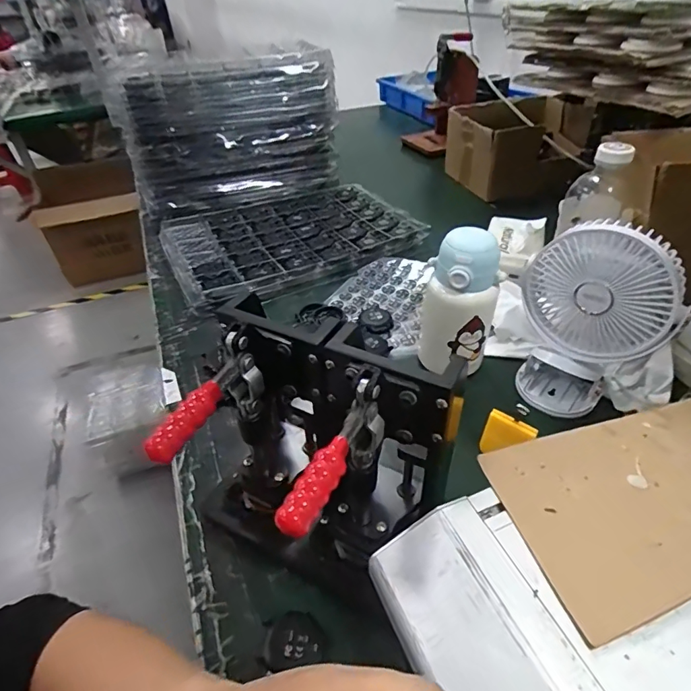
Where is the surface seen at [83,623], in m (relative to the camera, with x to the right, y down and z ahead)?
(-0.161, 0.171, 0.281)

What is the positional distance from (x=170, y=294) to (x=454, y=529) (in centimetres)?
62.2

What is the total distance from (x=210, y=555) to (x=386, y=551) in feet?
0.68

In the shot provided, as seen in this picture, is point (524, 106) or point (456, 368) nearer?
point (456, 368)

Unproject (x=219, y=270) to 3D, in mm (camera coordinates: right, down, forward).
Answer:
(-214, -127, 774)

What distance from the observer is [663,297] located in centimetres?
45.5

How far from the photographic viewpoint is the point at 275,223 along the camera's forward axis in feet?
3.03

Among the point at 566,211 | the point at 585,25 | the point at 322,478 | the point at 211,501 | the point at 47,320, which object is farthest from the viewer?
the point at 47,320

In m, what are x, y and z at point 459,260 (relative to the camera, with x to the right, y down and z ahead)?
(0.125, -0.092, 0.500)

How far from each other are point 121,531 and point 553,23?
1.63m

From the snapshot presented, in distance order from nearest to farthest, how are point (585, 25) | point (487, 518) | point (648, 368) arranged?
point (487, 518) < point (648, 368) < point (585, 25)

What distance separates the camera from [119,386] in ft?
4.64

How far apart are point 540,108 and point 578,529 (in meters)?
1.15

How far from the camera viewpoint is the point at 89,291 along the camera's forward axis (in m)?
2.22

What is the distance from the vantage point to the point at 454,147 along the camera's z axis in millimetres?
1091

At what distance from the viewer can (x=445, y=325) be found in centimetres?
54.8

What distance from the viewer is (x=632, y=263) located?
51.2 cm

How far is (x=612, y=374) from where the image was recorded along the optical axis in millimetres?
576

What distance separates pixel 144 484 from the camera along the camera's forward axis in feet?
4.51

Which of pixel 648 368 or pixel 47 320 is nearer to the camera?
pixel 648 368

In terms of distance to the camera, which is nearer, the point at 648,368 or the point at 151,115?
the point at 648,368

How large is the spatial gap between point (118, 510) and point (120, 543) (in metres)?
0.11

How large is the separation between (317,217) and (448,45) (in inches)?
27.57
